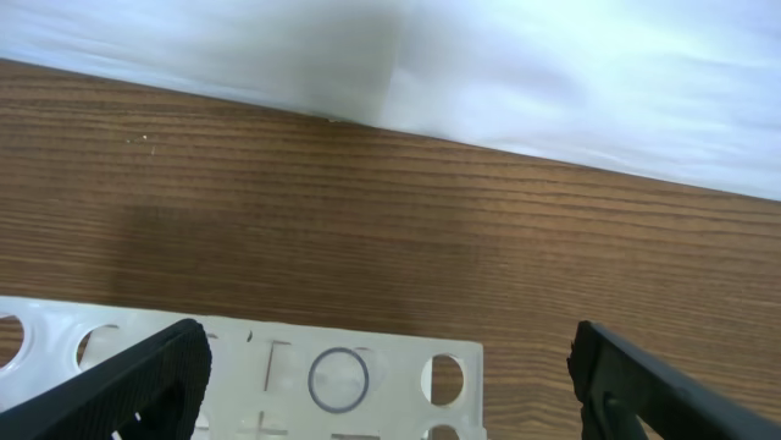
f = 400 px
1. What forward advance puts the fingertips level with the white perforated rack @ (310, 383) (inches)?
0.8
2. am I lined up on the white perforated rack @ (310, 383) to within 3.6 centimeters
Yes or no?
No.
